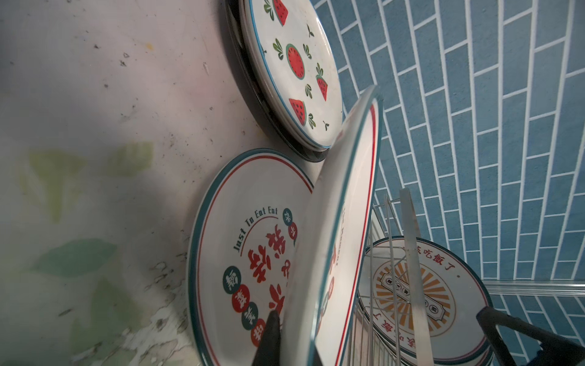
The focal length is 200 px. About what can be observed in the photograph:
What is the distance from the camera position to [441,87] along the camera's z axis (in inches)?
17.41

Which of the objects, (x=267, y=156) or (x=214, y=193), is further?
(x=267, y=156)

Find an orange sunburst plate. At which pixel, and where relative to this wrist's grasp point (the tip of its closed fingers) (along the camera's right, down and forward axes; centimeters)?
[443, 285], offset (25.1, 7.4, 22.7)

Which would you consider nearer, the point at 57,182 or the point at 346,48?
the point at 57,182

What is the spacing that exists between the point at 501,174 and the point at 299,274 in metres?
0.696

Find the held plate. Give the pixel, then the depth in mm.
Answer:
(335, 228), 70 mm

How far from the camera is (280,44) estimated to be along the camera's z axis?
23.9cm

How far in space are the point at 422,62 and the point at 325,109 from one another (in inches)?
11.24

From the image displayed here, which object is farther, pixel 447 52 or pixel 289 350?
pixel 447 52

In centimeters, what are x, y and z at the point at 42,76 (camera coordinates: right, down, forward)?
(-11.3, -5.5, 9.6)

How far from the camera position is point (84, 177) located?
102 mm

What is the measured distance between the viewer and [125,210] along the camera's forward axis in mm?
113

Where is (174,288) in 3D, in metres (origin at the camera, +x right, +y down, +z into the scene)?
(-0.067, 0.050, 0.125)

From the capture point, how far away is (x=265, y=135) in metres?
0.232

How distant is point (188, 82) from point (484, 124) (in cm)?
60.4

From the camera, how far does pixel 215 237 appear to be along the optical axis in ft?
0.479

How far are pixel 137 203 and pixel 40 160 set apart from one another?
0.040 m

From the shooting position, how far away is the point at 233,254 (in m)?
0.158

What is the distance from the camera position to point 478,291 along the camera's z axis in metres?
0.298
